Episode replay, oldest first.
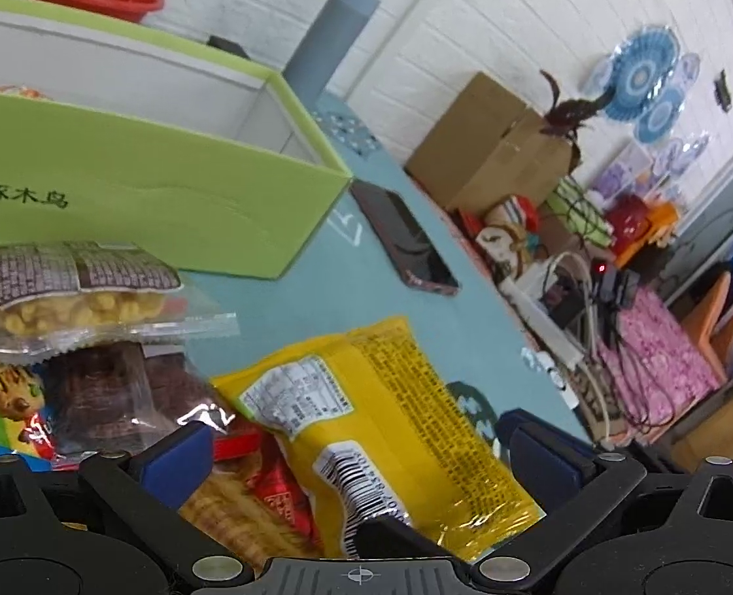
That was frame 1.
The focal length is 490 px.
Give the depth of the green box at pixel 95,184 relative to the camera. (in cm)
21 cm
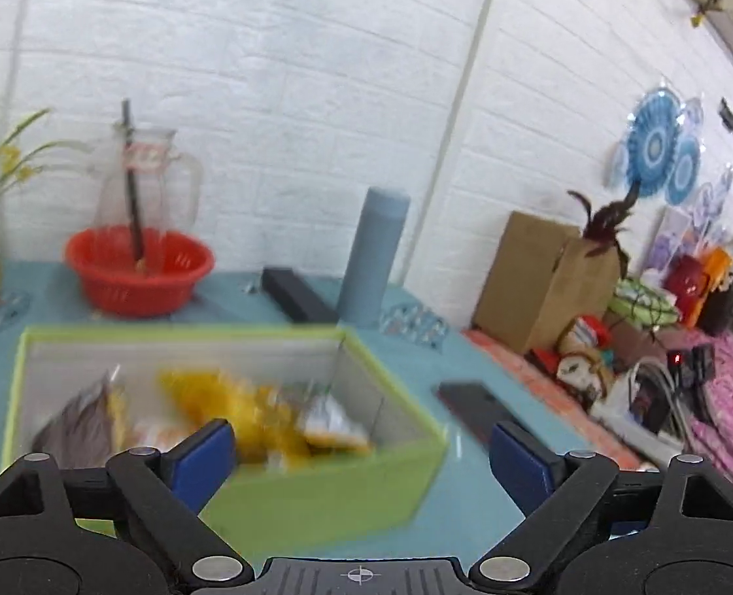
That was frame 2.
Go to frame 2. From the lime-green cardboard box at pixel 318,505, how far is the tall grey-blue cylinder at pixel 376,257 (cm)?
40 cm
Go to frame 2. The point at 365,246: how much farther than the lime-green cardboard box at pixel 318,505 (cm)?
35 cm
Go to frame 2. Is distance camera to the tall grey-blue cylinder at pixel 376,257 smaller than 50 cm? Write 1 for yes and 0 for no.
0
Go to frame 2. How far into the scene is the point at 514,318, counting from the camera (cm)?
94 cm
